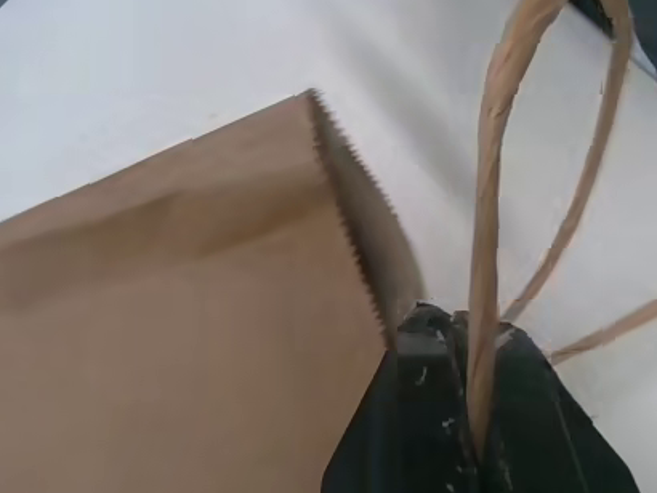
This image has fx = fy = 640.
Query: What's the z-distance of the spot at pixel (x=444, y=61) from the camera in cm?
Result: 24.0
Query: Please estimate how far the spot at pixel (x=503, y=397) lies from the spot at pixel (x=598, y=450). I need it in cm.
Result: 1.1
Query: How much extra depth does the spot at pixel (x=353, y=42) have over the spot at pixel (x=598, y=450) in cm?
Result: 21.4
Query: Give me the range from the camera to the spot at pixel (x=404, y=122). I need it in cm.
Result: 23.5
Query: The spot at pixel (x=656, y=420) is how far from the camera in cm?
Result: 13.7
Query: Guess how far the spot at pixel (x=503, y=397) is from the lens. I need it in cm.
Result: 6.6
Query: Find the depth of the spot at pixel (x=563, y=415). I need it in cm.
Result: 6.5
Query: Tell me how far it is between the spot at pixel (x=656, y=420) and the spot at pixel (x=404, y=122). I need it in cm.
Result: 13.9
